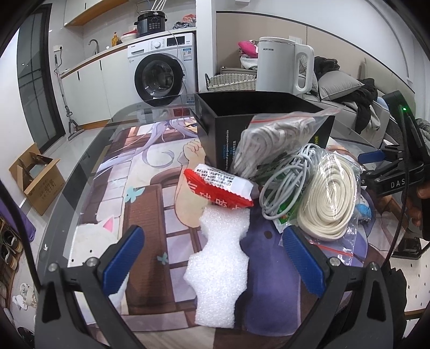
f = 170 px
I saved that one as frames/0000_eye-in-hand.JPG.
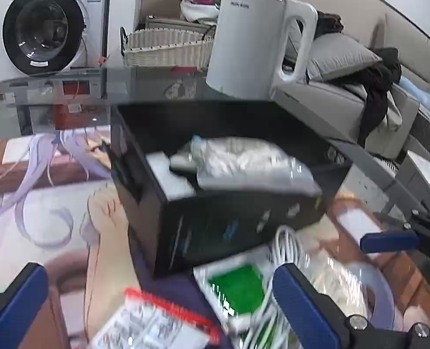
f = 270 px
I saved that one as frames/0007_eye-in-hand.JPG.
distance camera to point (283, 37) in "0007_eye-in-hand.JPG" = 45.1 cm
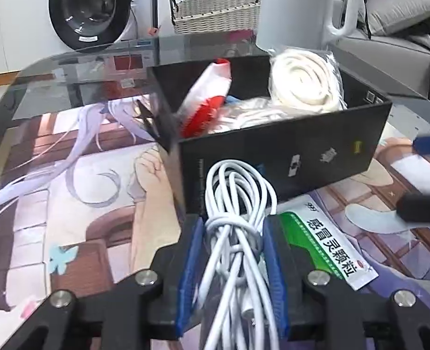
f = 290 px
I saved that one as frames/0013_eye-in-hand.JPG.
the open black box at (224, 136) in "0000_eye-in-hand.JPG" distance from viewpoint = 15.5 cm
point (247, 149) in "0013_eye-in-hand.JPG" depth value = 16.7 cm
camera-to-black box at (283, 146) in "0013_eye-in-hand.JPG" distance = 17.8 cm
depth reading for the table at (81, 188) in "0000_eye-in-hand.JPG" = 18.4 cm
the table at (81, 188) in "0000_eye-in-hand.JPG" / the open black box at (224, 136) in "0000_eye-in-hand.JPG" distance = 21.4 cm
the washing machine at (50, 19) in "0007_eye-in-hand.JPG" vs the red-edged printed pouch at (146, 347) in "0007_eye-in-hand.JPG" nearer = the red-edged printed pouch
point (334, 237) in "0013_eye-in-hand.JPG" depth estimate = 18.8 cm
